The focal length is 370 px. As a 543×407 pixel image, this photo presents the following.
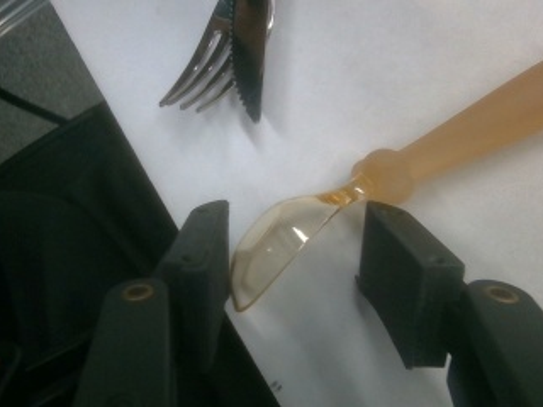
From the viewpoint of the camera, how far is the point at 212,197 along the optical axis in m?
0.123

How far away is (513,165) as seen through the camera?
0.112 metres

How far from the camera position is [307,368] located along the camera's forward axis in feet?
0.352

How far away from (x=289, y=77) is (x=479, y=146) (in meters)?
0.064

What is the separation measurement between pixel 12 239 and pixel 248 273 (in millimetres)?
147

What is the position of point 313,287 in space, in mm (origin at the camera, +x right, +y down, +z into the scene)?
(12, 25, 112)

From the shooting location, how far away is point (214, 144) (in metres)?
0.127

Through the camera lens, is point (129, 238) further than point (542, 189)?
Yes

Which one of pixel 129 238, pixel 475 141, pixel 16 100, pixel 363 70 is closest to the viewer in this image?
pixel 475 141

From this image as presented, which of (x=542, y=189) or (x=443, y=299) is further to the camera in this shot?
(x=542, y=189)

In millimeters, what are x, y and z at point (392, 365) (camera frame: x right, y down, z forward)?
(34, 46, 104)

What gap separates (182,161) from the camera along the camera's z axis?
12.7cm

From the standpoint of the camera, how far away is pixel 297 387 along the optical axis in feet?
0.349

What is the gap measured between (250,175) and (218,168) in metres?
0.012

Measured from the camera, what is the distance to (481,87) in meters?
0.118

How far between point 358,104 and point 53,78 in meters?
1.052

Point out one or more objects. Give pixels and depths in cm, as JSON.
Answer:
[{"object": "amber plastic spoon", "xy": [431, 143], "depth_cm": 10.4}, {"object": "serrated knife", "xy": [250, 51], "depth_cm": 12.3}]

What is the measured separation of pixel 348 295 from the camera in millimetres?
110
